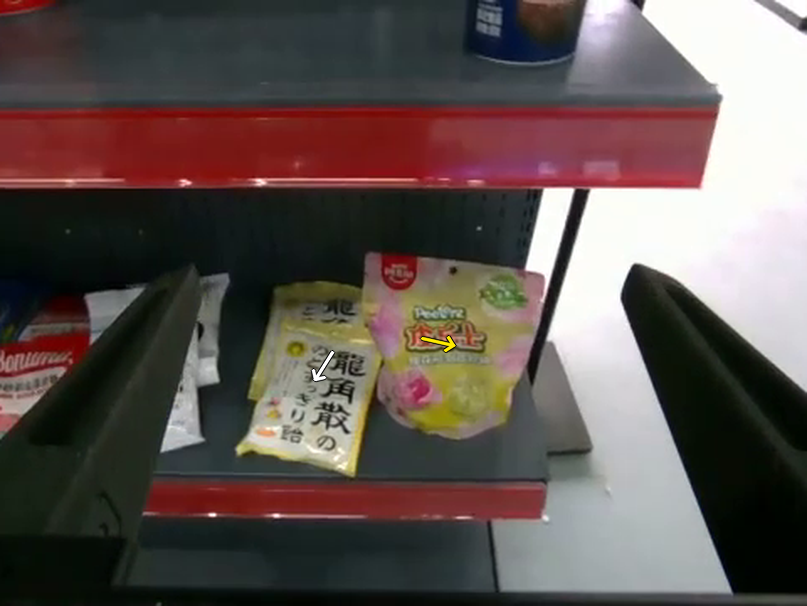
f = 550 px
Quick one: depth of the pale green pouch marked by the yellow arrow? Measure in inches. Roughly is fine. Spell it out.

Twenty-two inches

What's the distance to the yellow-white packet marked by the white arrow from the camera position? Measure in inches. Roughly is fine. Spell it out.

Twenty-five inches

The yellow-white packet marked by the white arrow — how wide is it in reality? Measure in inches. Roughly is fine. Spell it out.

Four inches

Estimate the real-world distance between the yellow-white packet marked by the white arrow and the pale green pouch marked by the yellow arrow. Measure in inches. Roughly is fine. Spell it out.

Seven inches

